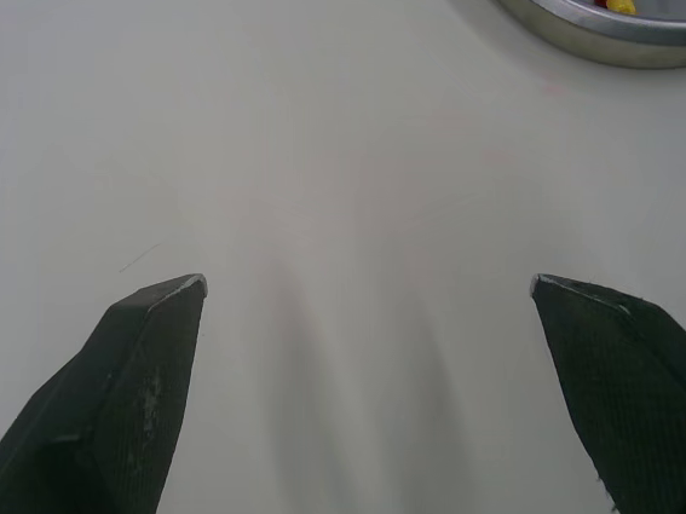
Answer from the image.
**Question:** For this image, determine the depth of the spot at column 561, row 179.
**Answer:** around 15.4 centimeters

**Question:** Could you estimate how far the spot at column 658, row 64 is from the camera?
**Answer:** around 16.0 centimeters

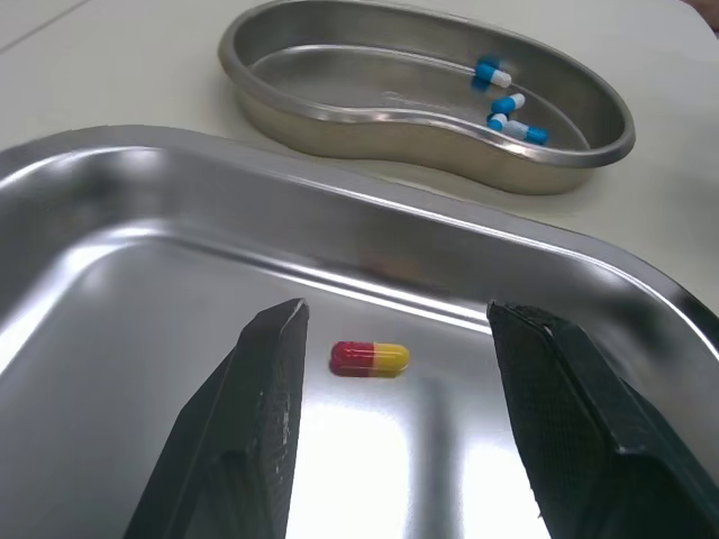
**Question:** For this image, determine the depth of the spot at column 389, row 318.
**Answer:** around 13.3 centimeters

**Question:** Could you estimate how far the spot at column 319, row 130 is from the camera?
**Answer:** around 16.1 centimeters

